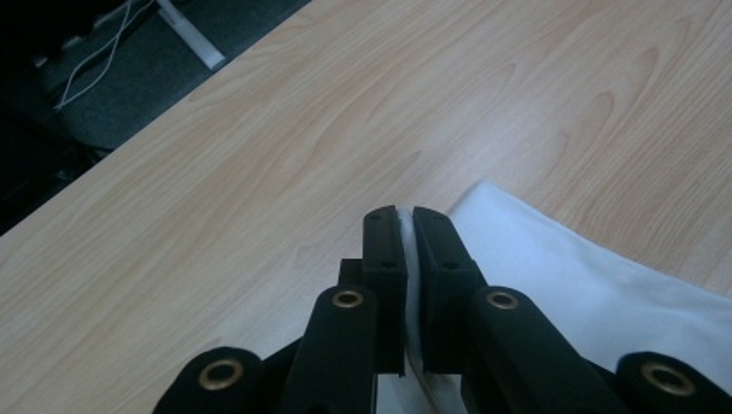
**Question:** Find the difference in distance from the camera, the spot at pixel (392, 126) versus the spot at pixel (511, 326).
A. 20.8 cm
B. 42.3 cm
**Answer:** A.

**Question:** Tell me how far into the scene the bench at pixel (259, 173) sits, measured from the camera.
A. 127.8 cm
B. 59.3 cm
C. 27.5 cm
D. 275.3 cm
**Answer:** C.

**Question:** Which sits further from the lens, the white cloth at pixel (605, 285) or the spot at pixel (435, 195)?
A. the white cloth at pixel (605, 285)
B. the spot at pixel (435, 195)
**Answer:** B.

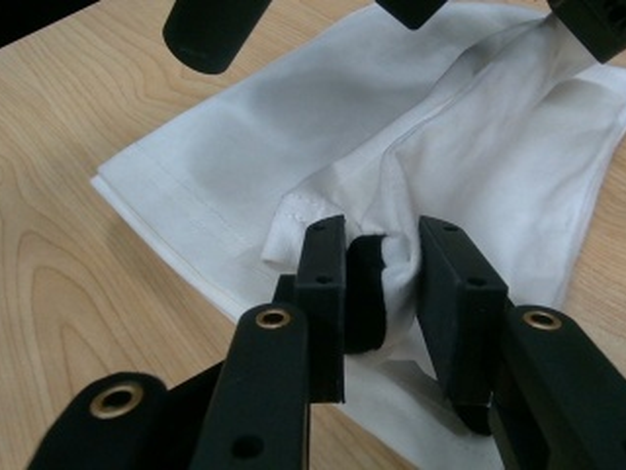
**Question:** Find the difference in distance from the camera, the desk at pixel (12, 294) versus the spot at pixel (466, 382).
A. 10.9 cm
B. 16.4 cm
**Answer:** A.

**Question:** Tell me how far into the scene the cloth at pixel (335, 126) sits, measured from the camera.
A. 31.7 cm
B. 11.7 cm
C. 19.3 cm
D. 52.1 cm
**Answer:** C.

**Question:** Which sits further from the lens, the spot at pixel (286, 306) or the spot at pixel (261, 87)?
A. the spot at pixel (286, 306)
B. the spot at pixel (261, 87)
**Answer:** B.

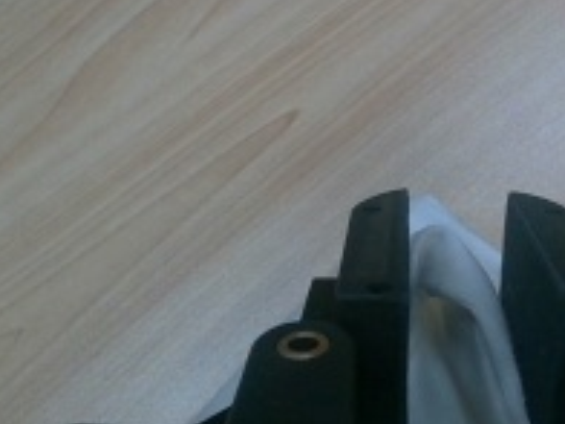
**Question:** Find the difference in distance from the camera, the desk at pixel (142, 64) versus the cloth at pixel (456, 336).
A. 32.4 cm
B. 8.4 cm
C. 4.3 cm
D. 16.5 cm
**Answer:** B.

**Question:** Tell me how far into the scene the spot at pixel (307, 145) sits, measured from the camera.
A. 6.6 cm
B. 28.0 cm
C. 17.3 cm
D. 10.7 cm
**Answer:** C.

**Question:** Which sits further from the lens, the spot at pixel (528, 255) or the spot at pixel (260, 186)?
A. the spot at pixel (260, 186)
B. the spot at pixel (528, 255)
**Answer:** A.

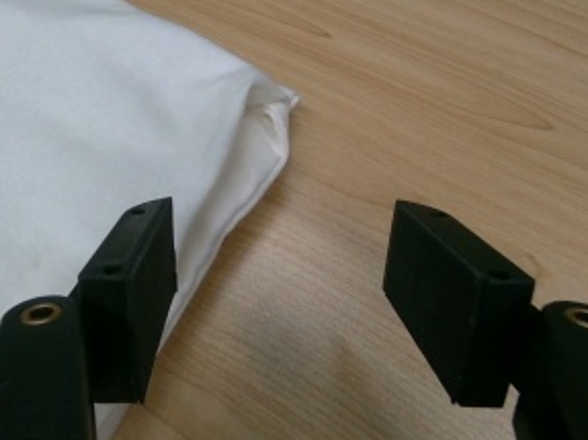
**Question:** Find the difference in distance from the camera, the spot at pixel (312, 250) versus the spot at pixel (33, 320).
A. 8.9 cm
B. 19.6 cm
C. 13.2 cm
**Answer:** A.

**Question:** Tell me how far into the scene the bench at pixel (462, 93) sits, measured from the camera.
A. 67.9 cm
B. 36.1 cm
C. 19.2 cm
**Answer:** C.

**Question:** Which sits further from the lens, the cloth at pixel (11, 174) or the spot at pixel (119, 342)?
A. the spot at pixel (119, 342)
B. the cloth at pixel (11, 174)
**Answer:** B.

